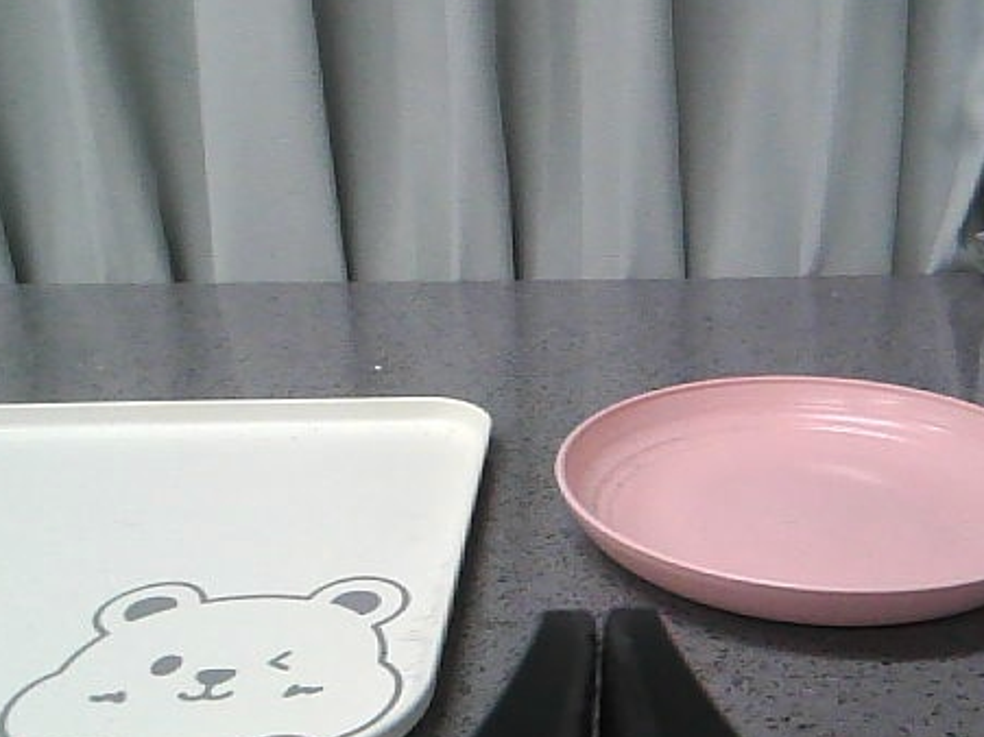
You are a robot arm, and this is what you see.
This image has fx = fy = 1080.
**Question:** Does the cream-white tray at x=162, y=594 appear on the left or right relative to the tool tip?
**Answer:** left

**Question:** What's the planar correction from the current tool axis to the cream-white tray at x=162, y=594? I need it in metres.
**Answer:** left: 0.151 metres and down: 0.122 metres

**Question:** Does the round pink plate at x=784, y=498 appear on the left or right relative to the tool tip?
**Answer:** right

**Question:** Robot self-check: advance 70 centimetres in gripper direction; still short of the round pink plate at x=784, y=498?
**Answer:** no

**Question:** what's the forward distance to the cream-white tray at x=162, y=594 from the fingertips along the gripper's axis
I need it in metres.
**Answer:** around 0.235 metres

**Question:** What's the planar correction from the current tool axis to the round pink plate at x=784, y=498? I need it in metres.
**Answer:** right: 0.077 metres and down: 0.115 metres

